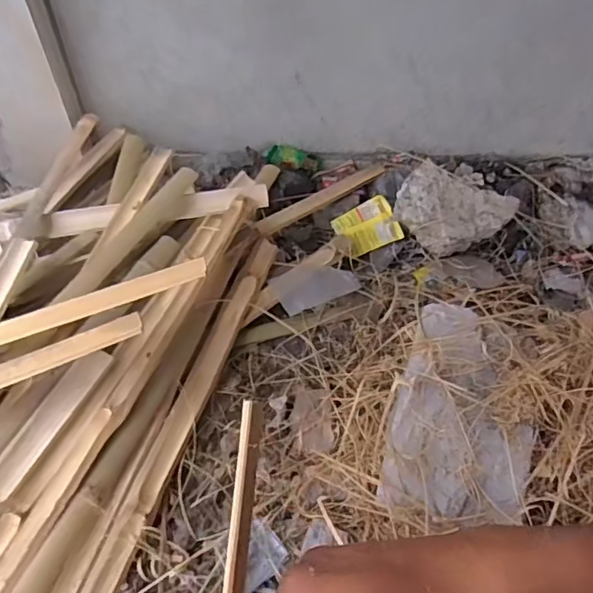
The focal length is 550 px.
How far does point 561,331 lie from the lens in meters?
0.841

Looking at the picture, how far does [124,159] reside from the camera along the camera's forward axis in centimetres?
105.7

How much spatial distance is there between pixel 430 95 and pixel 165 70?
50.3 centimetres

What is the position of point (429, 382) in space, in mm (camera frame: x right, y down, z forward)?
(197, 127, 788)

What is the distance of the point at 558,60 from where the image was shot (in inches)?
41.23

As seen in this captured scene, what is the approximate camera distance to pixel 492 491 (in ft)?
2.275

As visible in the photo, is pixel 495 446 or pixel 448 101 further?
pixel 448 101

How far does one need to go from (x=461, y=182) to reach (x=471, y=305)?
0.279 m

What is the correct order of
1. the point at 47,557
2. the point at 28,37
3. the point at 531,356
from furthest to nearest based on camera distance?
1. the point at 28,37
2. the point at 531,356
3. the point at 47,557

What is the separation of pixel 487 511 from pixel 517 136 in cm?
80.4

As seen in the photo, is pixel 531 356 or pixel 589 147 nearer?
pixel 531 356

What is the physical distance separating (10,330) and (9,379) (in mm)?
73

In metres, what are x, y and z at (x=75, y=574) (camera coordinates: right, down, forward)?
(-0.272, 0.344, 0.672)

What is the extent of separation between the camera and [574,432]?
709 millimetres

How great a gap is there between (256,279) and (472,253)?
0.458m

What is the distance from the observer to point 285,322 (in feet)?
3.130

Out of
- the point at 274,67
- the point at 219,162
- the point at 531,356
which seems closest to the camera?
the point at 531,356

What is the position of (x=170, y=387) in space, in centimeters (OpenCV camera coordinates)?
(-18.7, 13.7, 82.4)

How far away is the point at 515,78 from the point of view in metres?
1.071

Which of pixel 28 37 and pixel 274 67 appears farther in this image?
pixel 274 67

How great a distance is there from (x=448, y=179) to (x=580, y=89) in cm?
31.1

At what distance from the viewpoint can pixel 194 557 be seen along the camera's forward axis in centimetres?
71.6

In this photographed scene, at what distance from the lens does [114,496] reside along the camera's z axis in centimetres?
72.9
